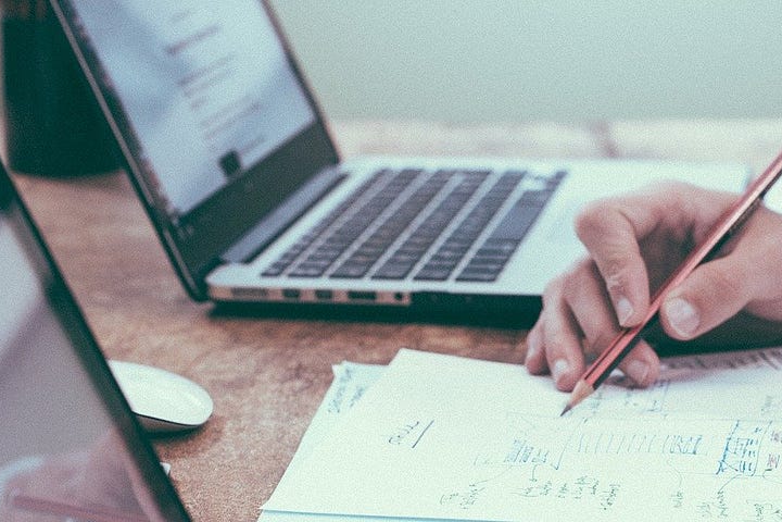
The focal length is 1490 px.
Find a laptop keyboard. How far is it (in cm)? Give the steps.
Location: (421, 228)
Edge pixels: (261, 274), (560, 183)
Size in pixels = sqrt((560 - 261)^2 + (274 - 183)^2) = 313 px
Physical size ≈ 18.0 cm
Depth = focal length * physical size / size in pixels = 1490 * 18.0 / 313 = 85.7 cm
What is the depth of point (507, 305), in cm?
76.0
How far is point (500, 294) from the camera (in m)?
0.76
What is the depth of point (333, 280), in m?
0.79
